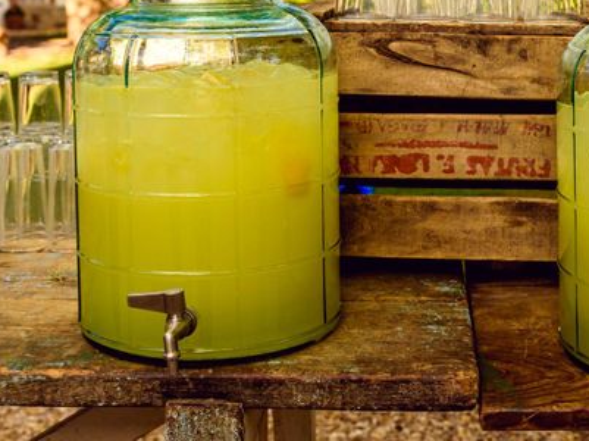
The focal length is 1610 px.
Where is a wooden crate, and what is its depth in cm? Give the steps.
Location: (448, 138)
Opposite edges: (439, 24), (460, 256)
Span in the image = √((460 - 439)² + (256 - 24)²) = 233 px
Physical span ≈ 23.6 cm
Distance = focal length × physical span / span in the image = 1610 × 23.6 / 233 = 163.1 cm
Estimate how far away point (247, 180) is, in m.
1.404
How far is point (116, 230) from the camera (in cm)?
142.1
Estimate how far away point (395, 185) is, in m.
1.658
